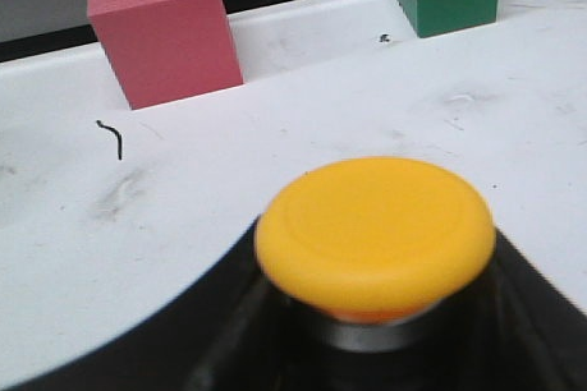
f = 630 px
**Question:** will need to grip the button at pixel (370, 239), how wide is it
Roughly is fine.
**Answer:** roughly 4 centimetres

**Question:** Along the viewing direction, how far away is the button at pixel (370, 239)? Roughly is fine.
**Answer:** roughly 10 centimetres

